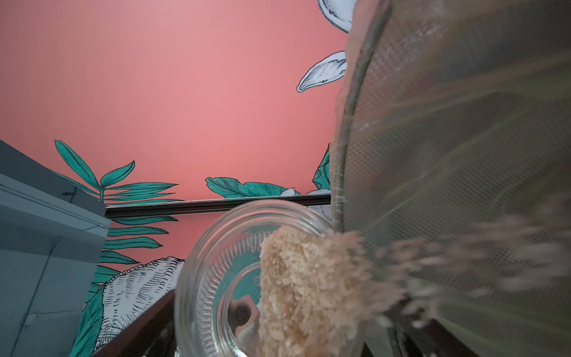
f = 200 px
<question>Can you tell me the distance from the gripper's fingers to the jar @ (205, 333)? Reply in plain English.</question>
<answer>Distance from the claw tips to the jar @ (205, 333) is estimated at 0.037 meters.</answer>
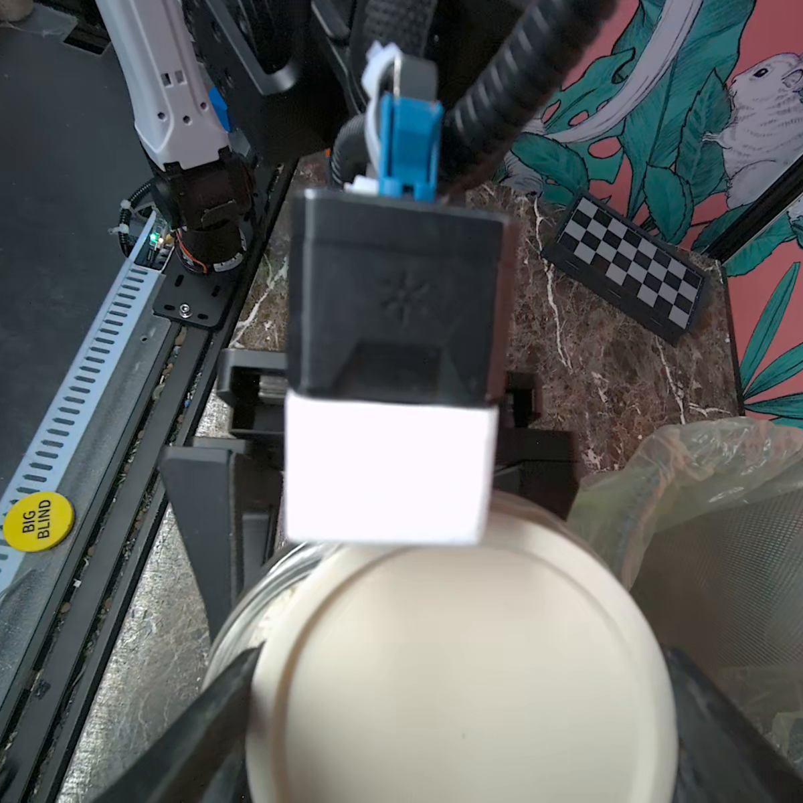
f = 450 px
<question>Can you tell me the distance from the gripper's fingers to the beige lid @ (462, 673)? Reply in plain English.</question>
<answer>Distance from the claw tips to the beige lid @ (462, 673) is estimated at 0.015 meters.</answer>
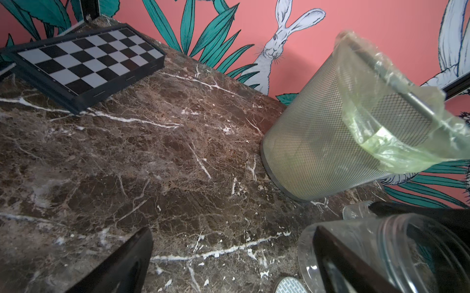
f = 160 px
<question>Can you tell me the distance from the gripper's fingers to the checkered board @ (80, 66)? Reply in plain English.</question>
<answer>Distance from the claw tips to the checkered board @ (80, 66) is estimated at 0.383 meters.</answer>
